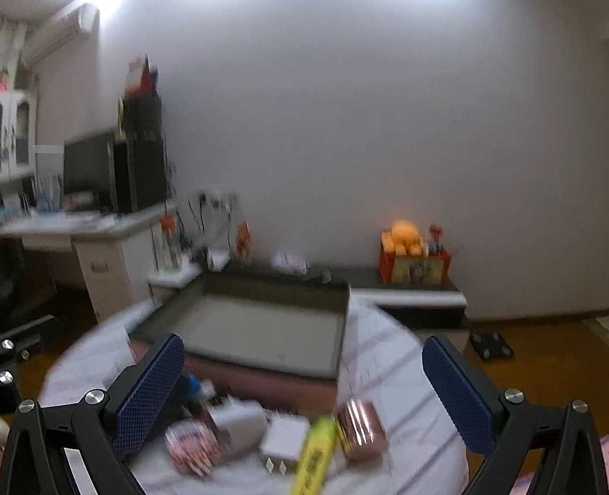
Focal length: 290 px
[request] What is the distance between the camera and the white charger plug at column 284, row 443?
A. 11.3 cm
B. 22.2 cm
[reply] B. 22.2 cm
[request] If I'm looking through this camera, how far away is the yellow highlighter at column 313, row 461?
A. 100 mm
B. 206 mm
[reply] B. 206 mm
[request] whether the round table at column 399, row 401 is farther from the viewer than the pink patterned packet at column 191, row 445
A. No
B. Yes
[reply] B. Yes
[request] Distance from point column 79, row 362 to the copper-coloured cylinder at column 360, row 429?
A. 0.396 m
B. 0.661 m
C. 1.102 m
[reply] A. 0.396 m
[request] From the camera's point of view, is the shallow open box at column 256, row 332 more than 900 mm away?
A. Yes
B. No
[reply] B. No
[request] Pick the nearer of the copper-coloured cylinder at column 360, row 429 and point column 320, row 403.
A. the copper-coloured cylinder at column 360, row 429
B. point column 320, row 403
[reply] A. the copper-coloured cylinder at column 360, row 429
